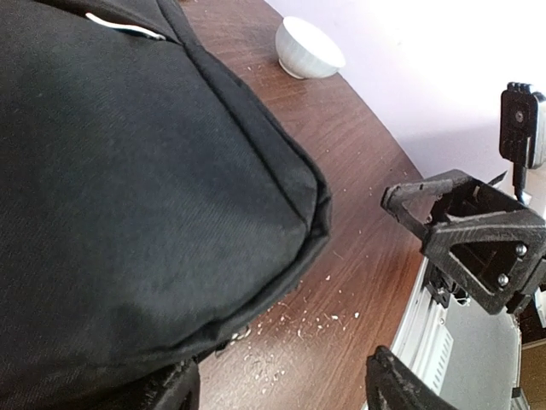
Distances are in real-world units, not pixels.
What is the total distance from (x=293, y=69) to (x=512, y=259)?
0.387m

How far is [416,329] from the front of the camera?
1.098ft

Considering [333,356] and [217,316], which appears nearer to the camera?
[217,316]

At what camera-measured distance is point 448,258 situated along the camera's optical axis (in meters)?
0.134

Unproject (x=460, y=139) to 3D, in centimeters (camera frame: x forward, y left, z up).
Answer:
(52.1, -38.7, 15.9)

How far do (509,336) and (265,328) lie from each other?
744mm

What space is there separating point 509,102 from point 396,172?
0.348 meters

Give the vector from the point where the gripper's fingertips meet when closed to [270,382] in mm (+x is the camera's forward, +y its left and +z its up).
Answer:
(113, 9, -84)

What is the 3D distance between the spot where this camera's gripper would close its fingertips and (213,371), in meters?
0.124

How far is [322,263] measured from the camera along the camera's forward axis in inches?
11.48

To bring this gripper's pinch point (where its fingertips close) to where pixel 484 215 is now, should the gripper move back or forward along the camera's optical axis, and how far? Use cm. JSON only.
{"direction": "forward", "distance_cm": 3.8}

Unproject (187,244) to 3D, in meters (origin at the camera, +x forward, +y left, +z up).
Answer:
(0.064, 0.021, -0.007)

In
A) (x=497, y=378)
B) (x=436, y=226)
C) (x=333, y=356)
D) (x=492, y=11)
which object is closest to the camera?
(x=436, y=226)

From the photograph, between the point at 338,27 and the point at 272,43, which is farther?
the point at 338,27

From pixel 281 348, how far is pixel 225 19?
48.6cm

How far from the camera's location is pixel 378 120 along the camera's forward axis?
21.29 inches

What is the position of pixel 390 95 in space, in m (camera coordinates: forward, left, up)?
(0.562, -0.241, 0.259)

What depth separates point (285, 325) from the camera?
237mm

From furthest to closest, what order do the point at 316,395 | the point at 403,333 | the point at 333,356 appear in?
the point at 403,333, the point at 333,356, the point at 316,395

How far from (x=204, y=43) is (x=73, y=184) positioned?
1.242ft

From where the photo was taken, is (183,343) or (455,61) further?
(455,61)

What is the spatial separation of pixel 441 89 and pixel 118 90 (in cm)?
61.6

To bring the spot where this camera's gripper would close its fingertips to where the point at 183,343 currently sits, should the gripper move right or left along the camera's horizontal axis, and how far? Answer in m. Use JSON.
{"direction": "left", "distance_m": 0.024}

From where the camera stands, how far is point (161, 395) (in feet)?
0.205

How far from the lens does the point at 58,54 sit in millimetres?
52

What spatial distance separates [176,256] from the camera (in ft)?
0.200

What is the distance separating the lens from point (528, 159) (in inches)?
5.54
